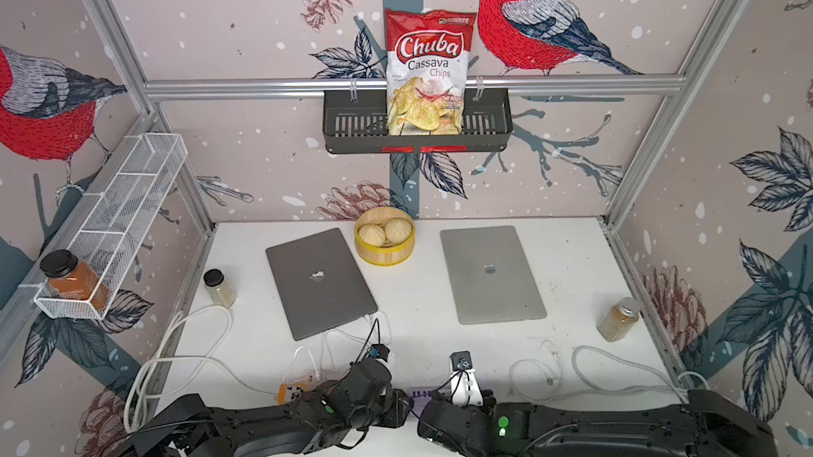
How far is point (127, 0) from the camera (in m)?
0.825
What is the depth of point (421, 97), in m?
0.872
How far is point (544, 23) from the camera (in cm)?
88.7
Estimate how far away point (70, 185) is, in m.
0.769
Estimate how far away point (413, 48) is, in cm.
87.2
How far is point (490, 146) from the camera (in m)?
0.932
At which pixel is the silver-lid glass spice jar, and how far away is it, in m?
(618, 320), 0.927 m
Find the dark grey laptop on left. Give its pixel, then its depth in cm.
(321, 287), 108.0 cm
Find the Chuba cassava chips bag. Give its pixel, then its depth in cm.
(427, 51), 86.4 cm
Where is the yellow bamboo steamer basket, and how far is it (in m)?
(385, 236), 1.131 m
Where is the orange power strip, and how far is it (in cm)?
(287, 390), 88.1 cm
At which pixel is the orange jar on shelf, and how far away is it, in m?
(88, 274), 0.647 m
